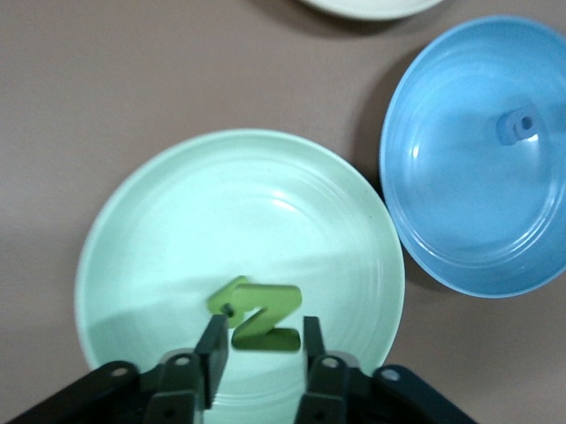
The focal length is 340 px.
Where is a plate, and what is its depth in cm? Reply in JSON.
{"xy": [472, 150], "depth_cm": 26.1}
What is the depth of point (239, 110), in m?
0.232
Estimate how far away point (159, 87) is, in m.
0.221
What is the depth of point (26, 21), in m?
0.203
